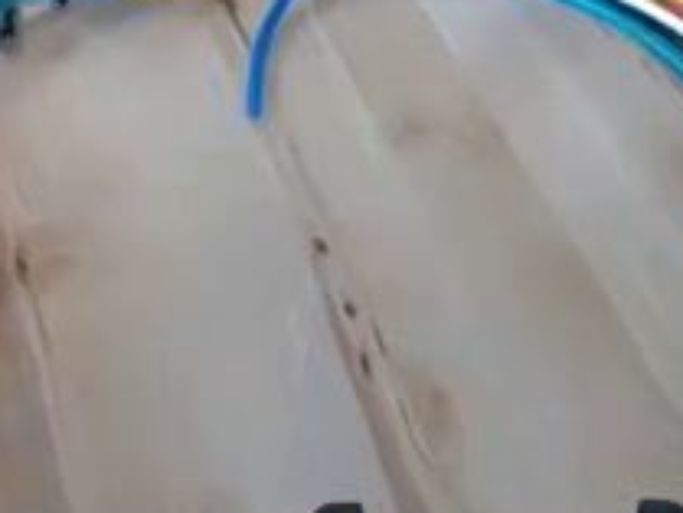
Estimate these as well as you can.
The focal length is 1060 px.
Distance of the spot at (191,279) from camera < 20 centimeters? no
which is nearer, the spot at (331,377) or the spot at (436,66)
Reply in plain English. Of the spot at (331,377) and the spot at (436,66), the one in front from the camera's view is the spot at (331,377).
Estimate the camera's range to the spot at (619,318). Reply in plain English. From the viewpoint of this photo, the spot at (619,318) is 33.5 centimeters away.
From this vantage point, how far off is the spot at (321,370)? Reply in plain English. From the lens, the spot at (321,370) is about 30.3 centimeters away.
Of the two, the spot at (387,452) and the spot at (27,155), which one is farther back? Reply in plain English. When the spot at (387,452) and the spot at (27,155) are compared by camera distance, the farther is the spot at (27,155).
